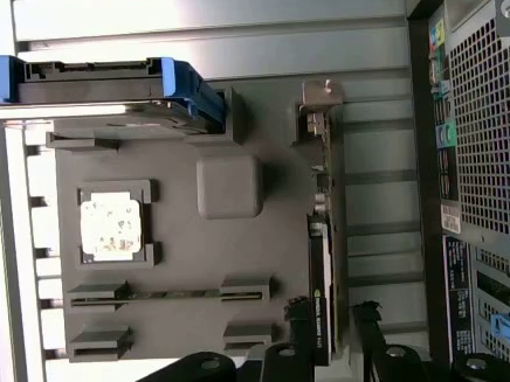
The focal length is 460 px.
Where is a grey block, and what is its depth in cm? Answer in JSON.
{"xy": [228, 181], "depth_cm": 21.0}
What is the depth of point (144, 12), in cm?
35.3
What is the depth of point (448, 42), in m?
0.300
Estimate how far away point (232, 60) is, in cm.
35.3
